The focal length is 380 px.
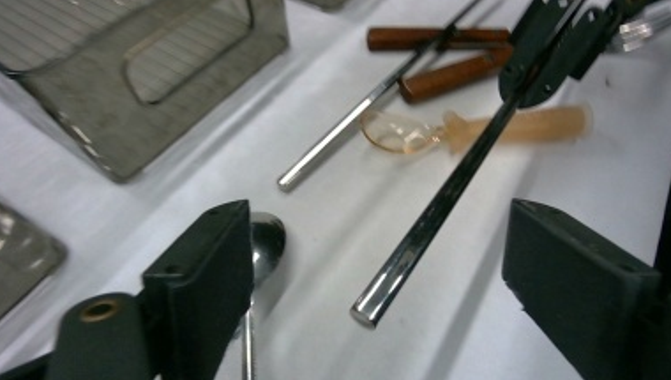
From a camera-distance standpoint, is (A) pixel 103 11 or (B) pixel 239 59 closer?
(B) pixel 239 59

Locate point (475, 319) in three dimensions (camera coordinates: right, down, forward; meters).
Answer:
(0.062, 0.056, 0.164)

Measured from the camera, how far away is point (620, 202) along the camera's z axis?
0.192 metres

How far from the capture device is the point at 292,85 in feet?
0.828

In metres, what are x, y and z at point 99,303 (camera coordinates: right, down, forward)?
(-0.041, 0.019, 0.066)

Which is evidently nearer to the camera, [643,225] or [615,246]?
[615,246]

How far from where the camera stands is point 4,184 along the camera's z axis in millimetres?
217

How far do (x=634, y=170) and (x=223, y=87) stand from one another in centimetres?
24.1

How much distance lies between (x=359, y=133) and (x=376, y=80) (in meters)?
0.048

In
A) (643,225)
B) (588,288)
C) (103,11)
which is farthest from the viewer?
(103,11)

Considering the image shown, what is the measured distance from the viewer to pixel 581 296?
7.0 cm

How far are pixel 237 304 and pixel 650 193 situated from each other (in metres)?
0.218

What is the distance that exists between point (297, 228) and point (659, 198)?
189 millimetres

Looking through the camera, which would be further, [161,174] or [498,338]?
[161,174]

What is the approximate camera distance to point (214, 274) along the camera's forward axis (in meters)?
0.074

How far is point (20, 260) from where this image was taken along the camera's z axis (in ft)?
0.554

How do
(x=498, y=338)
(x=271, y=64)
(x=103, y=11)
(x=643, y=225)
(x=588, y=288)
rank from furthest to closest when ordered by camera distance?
(x=103, y=11)
(x=271, y=64)
(x=643, y=225)
(x=498, y=338)
(x=588, y=288)

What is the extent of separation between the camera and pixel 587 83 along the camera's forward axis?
24.2cm

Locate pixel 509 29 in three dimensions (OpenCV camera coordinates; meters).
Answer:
(0.128, -0.118, 0.276)

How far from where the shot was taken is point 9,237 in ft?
0.542

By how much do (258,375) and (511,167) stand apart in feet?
0.540

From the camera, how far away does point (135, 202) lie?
0.679ft

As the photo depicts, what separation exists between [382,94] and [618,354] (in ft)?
0.660
